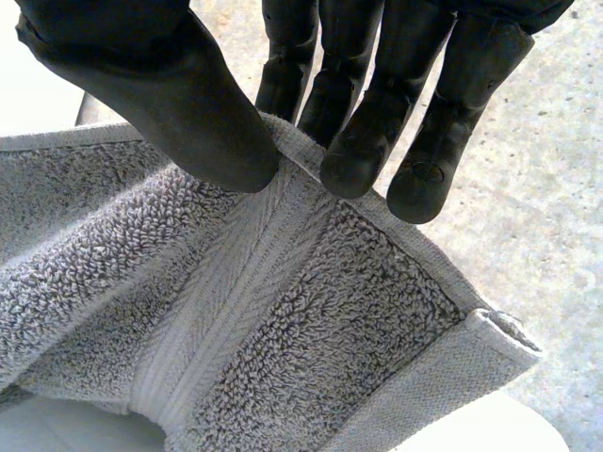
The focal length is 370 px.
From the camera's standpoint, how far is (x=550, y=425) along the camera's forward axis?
614 mm

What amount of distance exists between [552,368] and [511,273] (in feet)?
0.554

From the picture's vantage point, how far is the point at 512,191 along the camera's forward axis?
2.023 feet

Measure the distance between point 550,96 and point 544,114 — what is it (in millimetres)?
29

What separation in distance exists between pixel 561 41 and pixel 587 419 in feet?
1.992

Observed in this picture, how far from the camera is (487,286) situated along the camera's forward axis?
0.640 m

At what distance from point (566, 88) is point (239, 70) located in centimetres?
59.8

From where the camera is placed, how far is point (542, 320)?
61.2cm

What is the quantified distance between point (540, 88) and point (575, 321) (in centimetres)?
38.1

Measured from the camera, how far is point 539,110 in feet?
1.953

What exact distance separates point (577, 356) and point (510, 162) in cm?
33.4

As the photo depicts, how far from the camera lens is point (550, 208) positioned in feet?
1.961

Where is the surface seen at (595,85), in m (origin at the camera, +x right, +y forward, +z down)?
(0.458, 0.566, -0.212)

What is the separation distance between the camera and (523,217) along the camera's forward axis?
613 mm

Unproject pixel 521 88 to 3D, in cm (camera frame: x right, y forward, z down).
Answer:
(36.6, 60.2, -22.0)

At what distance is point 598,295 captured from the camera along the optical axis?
0.582 m

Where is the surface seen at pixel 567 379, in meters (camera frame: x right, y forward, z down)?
(0.443, 0.604, 0.257)

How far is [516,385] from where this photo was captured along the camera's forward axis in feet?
2.073
